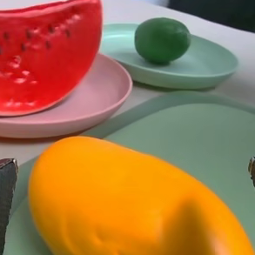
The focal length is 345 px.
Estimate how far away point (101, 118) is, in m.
0.269
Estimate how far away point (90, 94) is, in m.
0.324
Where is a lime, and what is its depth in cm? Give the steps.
Location: (161, 41)
Edge pixels: (134, 41), (190, 41)
Span in pixels = 190 - 134 = 56 px
Real span ~ 6.4 cm
Distance = focal length * real span / span in pixels = 345 * 6.4 / 56 = 39.4 cm
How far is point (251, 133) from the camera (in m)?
0.295
